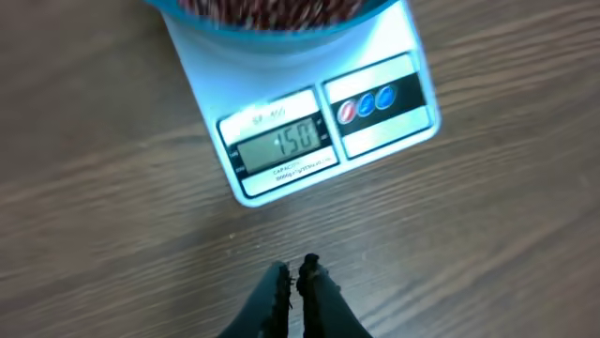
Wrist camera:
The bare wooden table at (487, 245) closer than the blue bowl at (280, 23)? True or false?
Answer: False
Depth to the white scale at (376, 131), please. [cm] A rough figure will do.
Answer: 21 cm
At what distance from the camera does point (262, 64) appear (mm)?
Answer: 195 mm
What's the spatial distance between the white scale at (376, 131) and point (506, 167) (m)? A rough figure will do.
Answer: 0.12 m
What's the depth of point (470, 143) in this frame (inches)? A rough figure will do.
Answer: 9 in
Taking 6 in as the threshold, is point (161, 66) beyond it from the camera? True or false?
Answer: True
